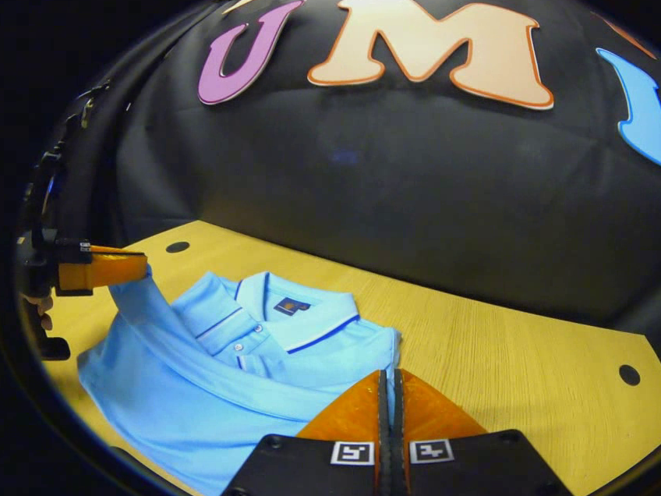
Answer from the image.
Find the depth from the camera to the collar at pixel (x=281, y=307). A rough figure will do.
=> 0.32 metres
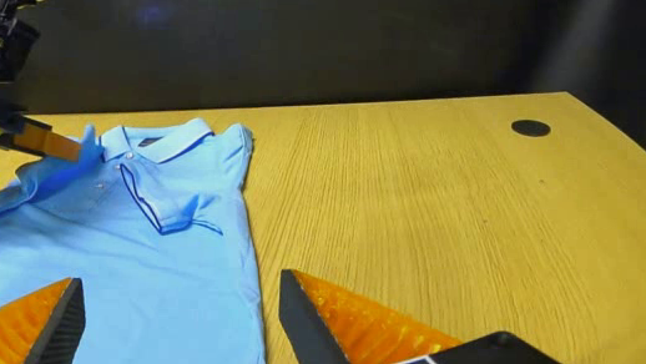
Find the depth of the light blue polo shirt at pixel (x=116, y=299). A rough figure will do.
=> 0.26 metres
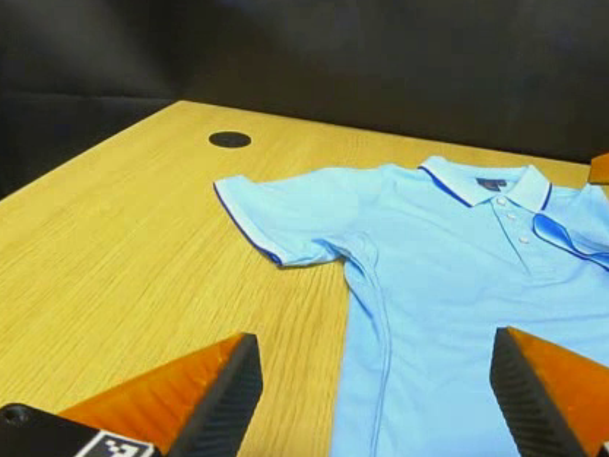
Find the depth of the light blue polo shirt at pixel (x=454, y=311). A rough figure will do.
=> 0.31 metres
